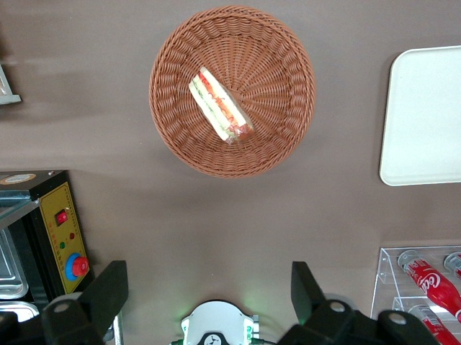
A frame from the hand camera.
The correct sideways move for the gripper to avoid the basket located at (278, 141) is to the left.
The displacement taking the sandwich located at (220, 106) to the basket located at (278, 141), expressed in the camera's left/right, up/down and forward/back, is 10.9 cm right, 4.6 cm down and 8.5 cm forward.
